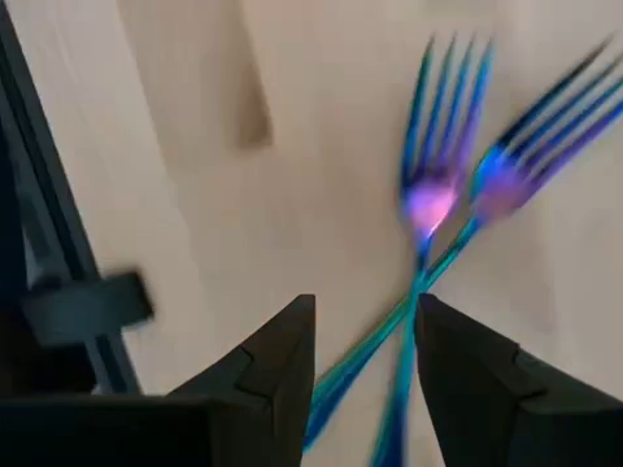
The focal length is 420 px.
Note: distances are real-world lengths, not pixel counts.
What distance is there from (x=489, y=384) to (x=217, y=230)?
0.429 ft

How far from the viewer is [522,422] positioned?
5.6 centimetres

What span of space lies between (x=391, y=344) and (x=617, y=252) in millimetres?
93

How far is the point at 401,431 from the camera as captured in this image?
180mm

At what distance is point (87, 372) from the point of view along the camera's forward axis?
0.197 metres

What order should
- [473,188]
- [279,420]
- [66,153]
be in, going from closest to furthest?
[279,420]
[473,188]
[66,153]

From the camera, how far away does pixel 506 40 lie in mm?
145

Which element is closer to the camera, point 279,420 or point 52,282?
point 279,420

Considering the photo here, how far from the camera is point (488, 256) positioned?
16.0cm

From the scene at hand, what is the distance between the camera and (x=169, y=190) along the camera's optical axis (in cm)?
17.4

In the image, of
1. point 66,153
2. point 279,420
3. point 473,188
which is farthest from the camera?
point 66,153

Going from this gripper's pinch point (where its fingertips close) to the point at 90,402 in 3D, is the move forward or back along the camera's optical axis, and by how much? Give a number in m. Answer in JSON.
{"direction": "back", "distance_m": 0.073}

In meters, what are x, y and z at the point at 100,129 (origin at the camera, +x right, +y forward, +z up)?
(-0.085, 0.173, 0.042)

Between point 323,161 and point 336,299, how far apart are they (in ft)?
0.184

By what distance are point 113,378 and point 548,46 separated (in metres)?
0.224

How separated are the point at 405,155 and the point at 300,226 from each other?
49 mm

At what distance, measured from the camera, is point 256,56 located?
159mm

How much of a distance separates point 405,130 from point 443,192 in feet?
0.090

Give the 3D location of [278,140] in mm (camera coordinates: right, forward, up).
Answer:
(-13, 164, 36)

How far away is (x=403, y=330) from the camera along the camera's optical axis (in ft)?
0.562

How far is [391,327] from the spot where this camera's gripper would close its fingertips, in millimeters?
69

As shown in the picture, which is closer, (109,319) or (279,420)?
(279,420)

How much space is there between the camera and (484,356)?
0.070m

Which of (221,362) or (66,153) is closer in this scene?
(221,362)

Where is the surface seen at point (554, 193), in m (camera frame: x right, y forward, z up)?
(0.091, 0.152, 0.015)

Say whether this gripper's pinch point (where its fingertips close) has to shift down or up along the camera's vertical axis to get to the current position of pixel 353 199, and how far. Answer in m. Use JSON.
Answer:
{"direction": "up", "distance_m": 0.033}

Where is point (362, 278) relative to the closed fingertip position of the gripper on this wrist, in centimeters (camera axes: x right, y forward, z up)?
(0.6, 6.1, 0.1)
